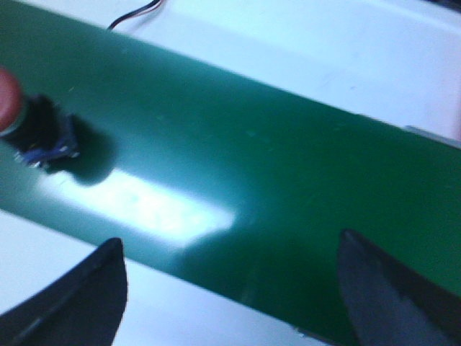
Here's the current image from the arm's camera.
tool tip to the red button at (10, 88) along axis - 3.1 inches.
the red button at (10, 88) alignment move from the gripper axis - 4.3 inches left / 1.7 inches up.
